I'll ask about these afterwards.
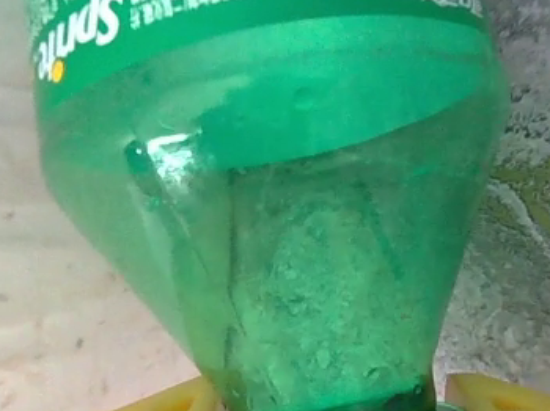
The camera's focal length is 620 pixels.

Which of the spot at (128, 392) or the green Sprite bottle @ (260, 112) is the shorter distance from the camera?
the green Sprite bottle @ (260, 112)

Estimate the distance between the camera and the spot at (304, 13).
~6.2 cm

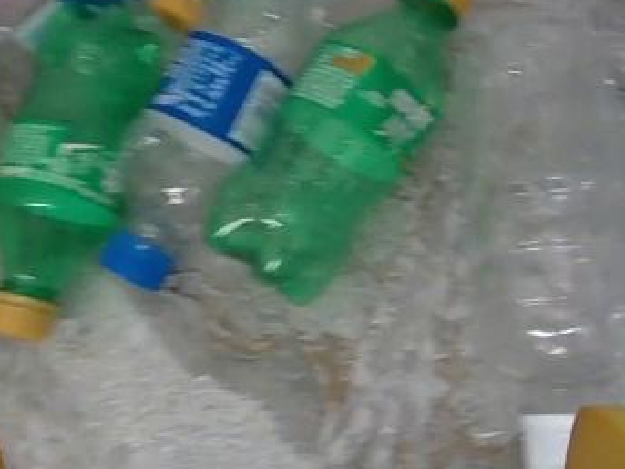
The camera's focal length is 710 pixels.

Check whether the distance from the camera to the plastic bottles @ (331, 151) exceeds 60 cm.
no

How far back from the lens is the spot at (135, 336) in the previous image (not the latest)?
~12.7 cm

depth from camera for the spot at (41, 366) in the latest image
~33.9 cm

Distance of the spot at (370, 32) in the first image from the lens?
~6.3 cm

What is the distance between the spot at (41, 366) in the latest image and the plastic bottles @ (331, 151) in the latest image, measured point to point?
~17.8 cm

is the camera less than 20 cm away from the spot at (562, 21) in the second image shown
no

